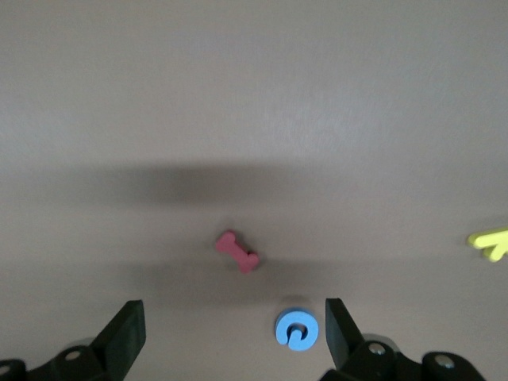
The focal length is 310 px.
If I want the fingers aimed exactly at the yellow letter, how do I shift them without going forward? 18.3 cm to the right, 1.6 cm up
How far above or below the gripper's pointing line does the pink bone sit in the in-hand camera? 0.8 cm up
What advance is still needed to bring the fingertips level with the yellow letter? 5.7 cm
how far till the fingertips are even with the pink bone 6.3 cm
